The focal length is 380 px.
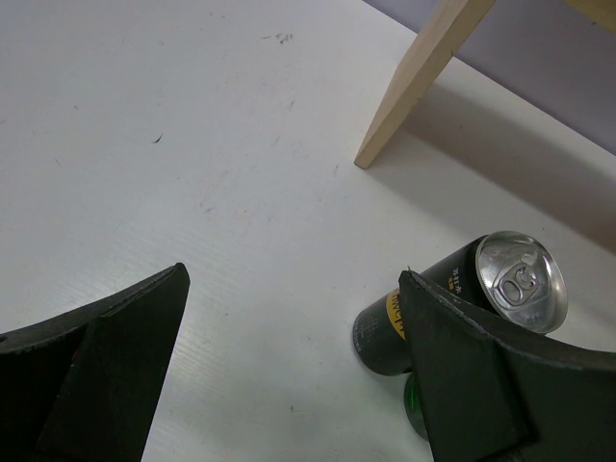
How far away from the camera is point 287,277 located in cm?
30.2

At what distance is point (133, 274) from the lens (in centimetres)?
26.5

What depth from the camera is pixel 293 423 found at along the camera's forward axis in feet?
0.837

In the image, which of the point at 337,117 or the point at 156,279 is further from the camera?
the point at 337,117

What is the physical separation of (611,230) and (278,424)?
489 millimetres

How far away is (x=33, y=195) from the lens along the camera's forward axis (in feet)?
0.877

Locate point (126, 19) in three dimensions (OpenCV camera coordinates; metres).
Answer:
(-0.179, -0.213, 0.371)

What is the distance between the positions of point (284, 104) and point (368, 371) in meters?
0.268

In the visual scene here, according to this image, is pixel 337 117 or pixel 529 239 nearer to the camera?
pixel 529 239

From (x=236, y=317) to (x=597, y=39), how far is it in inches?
21.88

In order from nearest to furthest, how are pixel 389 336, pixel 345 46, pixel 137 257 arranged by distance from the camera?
pixel 389 336, pixel 137 257, pixel 345 46

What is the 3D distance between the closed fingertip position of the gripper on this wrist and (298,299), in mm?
152

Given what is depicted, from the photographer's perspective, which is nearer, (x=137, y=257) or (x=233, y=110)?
(x=137, y=257)

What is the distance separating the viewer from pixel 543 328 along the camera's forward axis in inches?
6.77

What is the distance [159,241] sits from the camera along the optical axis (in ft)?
0.925

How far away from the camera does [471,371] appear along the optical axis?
0.275 feet

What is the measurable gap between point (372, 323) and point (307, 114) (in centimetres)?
23.2

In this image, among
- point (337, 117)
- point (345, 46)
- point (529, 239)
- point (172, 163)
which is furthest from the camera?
point (345, 46)

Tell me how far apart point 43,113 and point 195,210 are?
5.69 inches

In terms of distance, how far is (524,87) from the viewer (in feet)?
1.793

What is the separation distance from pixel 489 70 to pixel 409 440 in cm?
51.3

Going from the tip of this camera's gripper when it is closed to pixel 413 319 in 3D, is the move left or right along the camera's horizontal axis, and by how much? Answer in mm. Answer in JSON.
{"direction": "right", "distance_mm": 43}

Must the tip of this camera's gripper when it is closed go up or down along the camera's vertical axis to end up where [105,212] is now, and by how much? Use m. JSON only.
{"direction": "up", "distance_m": 0.033}

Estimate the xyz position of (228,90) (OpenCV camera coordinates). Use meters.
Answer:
(-0.077, -0.141, 0.372)

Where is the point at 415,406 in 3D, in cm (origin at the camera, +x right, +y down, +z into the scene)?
(7.9, 12.6, 27.3)

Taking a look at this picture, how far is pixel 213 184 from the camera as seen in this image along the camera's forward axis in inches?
12.56

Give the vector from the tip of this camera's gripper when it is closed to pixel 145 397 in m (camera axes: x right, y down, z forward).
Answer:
(-0.043, 0.032, -0.035)
